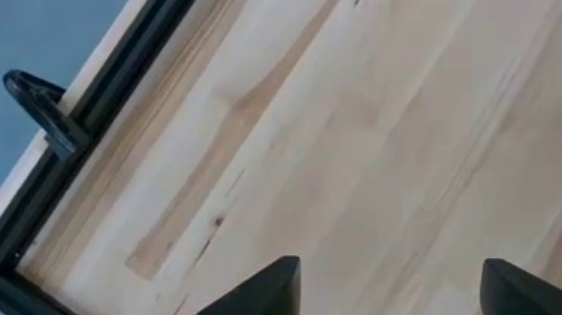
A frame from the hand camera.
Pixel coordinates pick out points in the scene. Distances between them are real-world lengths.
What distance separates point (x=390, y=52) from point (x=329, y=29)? 51 millimetres
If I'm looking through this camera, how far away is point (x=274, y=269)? 98 millimetres
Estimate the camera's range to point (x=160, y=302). 369 millimetres
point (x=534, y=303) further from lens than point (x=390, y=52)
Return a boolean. false
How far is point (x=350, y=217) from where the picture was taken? 352 millimetres
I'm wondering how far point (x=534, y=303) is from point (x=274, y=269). 50 millimetres
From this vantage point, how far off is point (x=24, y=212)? 388 millimetres
